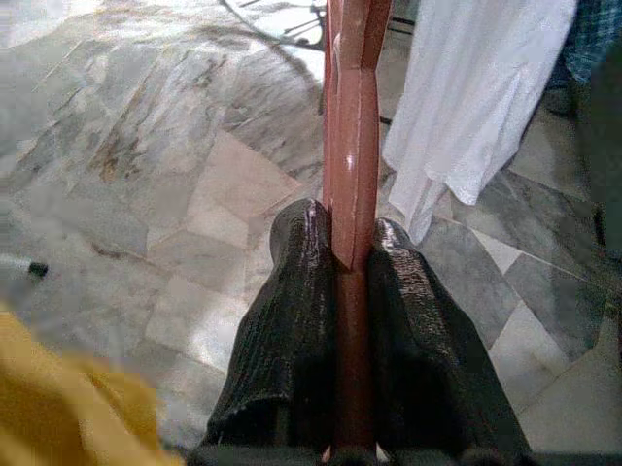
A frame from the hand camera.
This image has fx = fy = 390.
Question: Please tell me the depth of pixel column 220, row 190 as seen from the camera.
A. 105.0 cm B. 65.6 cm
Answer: A. 105.0 cm

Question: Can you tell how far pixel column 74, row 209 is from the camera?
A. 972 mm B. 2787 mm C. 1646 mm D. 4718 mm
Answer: A. 972 mm

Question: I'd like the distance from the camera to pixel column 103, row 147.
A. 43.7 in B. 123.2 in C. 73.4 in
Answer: A. 43.7 in

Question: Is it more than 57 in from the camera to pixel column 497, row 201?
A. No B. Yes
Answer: A. No

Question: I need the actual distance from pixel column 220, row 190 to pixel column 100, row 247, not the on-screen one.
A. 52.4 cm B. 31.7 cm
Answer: B. 31.7 cm

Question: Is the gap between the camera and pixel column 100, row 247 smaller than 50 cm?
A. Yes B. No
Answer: B. No

